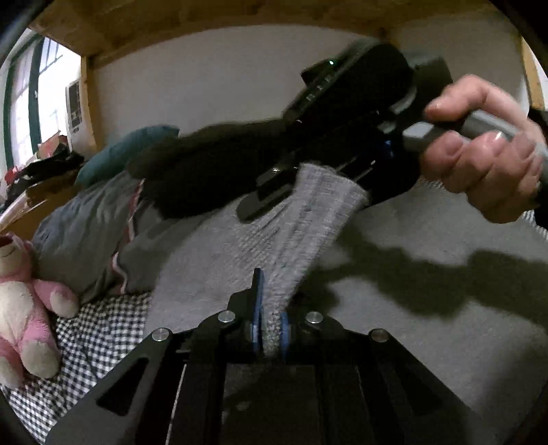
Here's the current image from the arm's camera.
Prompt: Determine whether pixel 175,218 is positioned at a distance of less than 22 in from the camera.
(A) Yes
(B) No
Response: (A) Yes

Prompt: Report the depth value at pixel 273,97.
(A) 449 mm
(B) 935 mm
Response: (B) 935 mm

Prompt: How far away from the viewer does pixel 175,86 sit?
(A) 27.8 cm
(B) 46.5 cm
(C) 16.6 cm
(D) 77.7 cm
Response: (D) 77.7 cm

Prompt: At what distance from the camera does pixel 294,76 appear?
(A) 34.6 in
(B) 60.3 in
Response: (A) 34.6 in

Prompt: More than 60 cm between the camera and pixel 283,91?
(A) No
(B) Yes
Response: (B) Yes

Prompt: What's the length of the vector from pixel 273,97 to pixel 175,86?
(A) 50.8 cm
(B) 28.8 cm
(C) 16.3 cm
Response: (A) 50.8 cm

